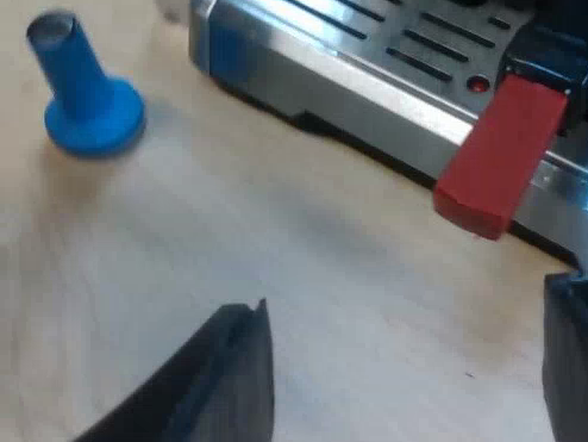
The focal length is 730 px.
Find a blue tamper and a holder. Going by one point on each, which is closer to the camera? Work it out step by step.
Blue tamper: pixel (86, 94), depth ~ 36.8 cm
Holder: pixel (560, 58), depth ~ 21.0 cm
Comparison: 21.0 < 36.8
Answer: holder
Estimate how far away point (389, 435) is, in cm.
30.4
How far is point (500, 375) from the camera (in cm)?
31.9
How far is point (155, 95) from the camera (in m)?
0.42
